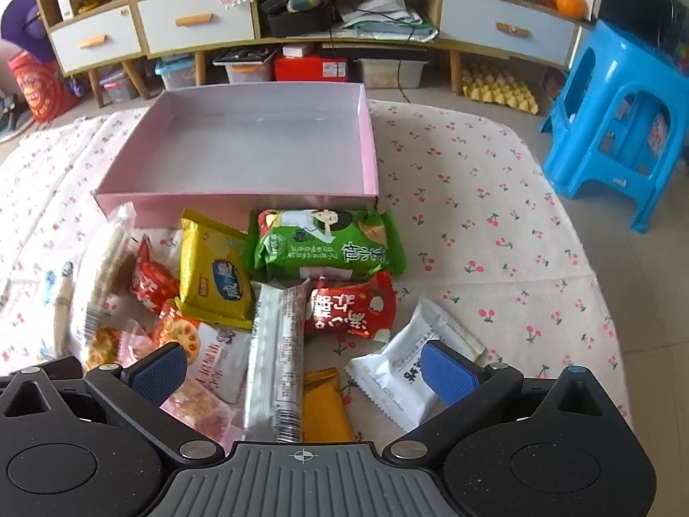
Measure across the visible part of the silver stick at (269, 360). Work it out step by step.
Actual span: about 3.3 cm
Opposite edges: (248, 360), (302, 362)
Span in the image = sqrt((302 - 248)^2 + (362 - 360)^2) = 54 px
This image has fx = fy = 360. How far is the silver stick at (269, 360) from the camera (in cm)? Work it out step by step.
Depth = focal length * actual span / span in the image = 360 * 3.3 / 54 = 22.0 cm
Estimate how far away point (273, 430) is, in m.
0.186
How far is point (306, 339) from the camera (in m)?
0.252
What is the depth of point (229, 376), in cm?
23.2
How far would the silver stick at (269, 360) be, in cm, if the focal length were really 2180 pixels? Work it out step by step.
Depth = focal length * actual span / span in the image = 2180 * 3.3 / 54 = 133.2 cm
